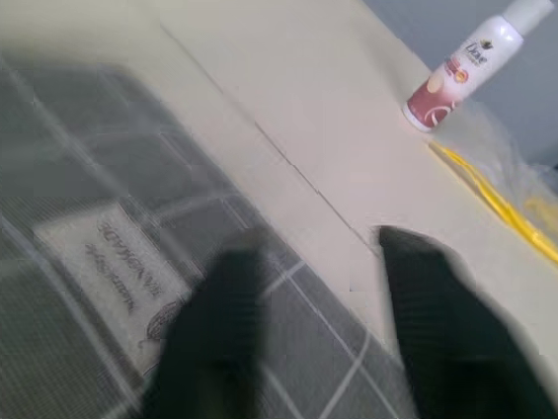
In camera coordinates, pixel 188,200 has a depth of 18 cm.
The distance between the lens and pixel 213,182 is 20 cm.
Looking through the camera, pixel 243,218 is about 19 cm away.
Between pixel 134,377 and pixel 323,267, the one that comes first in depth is pixel 134,377.
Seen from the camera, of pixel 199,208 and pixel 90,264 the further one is pixel 199,208.
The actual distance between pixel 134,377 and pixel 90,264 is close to 4 cm.
